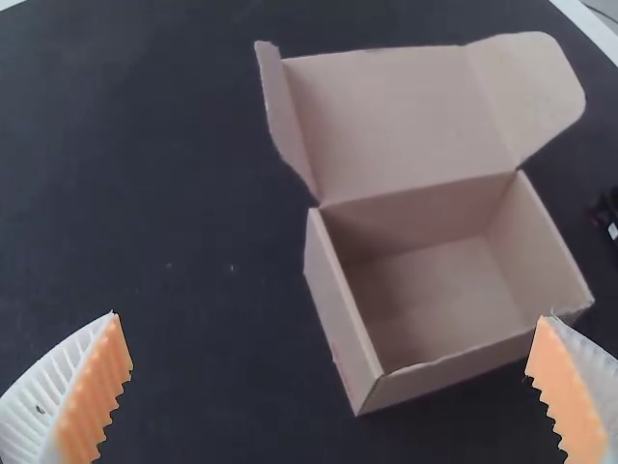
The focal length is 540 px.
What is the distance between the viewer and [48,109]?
513 millimetres

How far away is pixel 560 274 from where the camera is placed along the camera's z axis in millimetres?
369

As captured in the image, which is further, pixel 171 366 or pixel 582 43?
pixel 582 43

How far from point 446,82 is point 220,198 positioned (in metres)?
0.220

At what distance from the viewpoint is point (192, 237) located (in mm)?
440

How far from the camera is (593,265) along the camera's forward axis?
468mm

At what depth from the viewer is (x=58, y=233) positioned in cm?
42.6

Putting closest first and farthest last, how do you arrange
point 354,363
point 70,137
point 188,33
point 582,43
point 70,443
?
point 70,443, point 354,363, point 70,137, point 188,33, point 582,43

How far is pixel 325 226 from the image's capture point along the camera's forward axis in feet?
1.246

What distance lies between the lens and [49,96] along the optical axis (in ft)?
1.727

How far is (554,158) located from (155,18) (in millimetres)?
537

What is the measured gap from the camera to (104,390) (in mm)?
109

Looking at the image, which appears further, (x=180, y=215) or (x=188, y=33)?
(x=188, y=33)

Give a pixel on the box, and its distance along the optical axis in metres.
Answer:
(435, 291), 0.434 metres

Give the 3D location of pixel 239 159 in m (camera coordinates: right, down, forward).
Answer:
(-0.088, -0.077, 0.493)

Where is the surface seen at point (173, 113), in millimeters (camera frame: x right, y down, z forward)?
(-167, -134, 522)

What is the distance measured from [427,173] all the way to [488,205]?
0.080 meters

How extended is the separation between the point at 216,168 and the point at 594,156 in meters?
0.429
